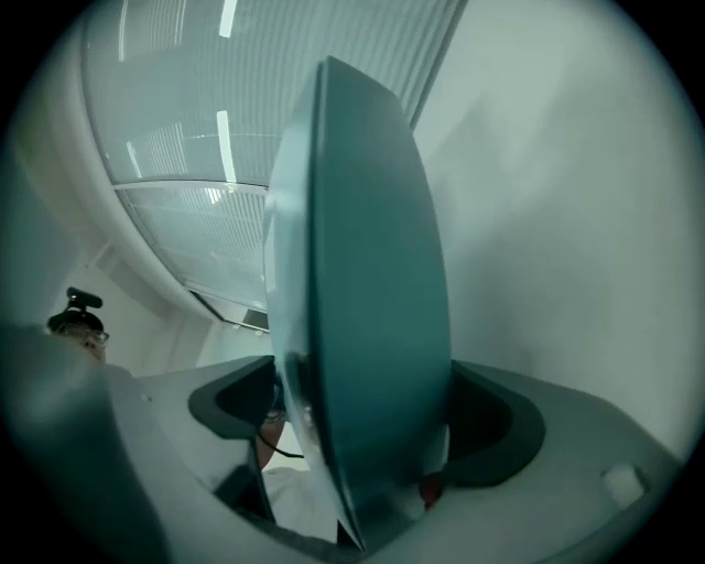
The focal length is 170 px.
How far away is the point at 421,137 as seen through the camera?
0.258 m

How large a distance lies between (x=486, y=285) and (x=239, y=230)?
2.717ft

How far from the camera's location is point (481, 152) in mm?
113

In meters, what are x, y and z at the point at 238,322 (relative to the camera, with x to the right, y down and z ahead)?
(-1.518, 0.558, 1.889)

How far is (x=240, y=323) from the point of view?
1.896m

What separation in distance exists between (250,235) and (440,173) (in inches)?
28.86

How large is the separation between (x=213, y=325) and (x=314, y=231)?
103.67 inches

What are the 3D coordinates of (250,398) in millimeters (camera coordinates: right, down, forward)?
(-69, 79, 87)

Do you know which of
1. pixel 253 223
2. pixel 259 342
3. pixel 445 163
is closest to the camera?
pixel 445 163

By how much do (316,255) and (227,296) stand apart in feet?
5.344

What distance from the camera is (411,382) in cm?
7.7

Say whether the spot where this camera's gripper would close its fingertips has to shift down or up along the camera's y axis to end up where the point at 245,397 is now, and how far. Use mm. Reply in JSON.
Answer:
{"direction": "down", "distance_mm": 22}

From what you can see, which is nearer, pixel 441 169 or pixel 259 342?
pixel 441 169

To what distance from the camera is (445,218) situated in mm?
172

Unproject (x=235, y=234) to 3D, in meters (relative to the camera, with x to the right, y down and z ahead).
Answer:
(-0.539, -0.206, 0.646)

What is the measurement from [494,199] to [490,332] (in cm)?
10.4

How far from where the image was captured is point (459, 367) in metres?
0.092

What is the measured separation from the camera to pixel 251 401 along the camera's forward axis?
8.7 cm

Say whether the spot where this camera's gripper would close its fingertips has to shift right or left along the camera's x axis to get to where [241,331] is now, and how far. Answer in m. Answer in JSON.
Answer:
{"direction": "left", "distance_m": 1.452}

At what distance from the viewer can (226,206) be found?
0.527m

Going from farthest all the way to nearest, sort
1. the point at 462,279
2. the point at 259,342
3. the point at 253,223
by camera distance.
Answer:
the point at 259,342 → the point at 253,223 → the point at 462,279

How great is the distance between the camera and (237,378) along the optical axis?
7.8cm

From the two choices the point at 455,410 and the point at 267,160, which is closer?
the point at 455,410

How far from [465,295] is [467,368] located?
64mm

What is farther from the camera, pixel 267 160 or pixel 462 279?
pixel 267 160

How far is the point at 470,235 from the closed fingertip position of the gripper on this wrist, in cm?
14.7

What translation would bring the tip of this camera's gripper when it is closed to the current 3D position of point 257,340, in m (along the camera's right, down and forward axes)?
(-1.215, 0.718, 1.745)
